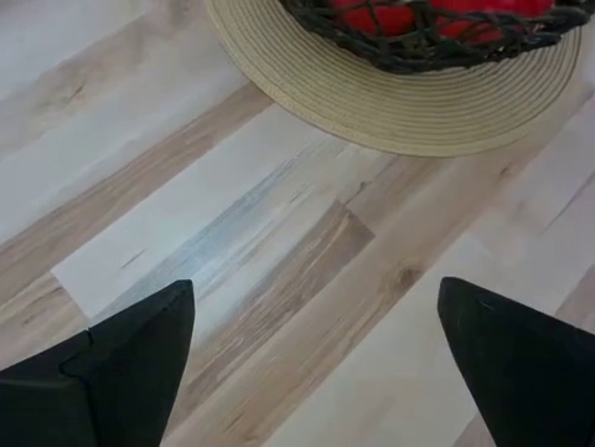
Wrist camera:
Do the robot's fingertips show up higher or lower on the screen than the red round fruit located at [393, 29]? The robot's fingertips are lower in the picture.
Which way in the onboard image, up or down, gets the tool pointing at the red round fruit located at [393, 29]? In the picture, up.
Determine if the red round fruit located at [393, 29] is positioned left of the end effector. No
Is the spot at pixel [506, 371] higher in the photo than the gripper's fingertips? No.
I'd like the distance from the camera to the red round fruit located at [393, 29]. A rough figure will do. 11 in, roughly.
